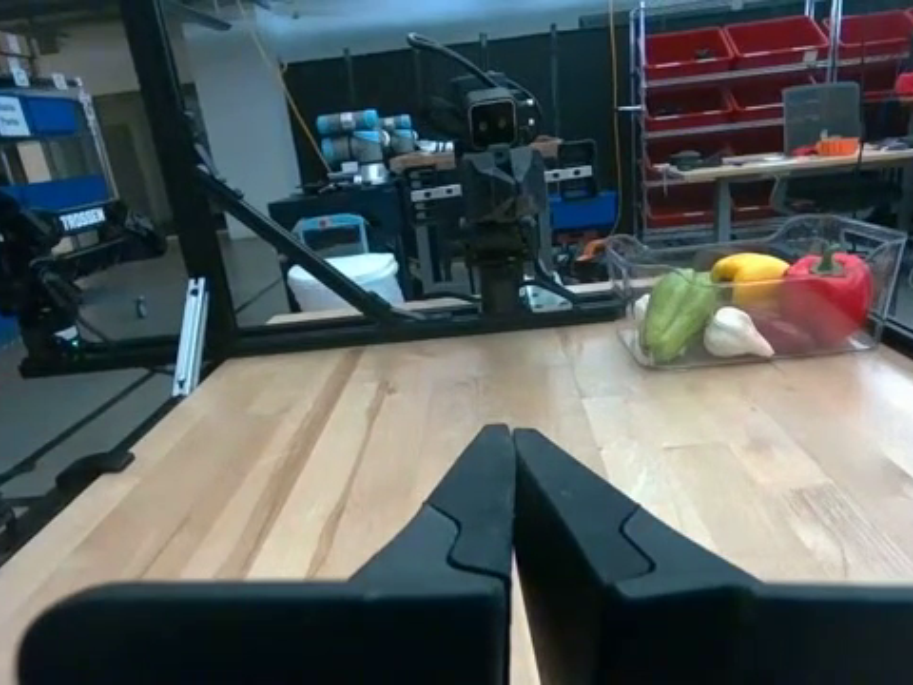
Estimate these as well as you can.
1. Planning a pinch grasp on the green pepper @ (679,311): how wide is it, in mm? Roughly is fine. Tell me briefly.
Something like 55 millimeters.
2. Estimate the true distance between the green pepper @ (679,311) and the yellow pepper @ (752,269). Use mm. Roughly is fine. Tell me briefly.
approx 115 millimeters
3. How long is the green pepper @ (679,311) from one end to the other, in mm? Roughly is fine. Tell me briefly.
Approximately 91 millimeters.
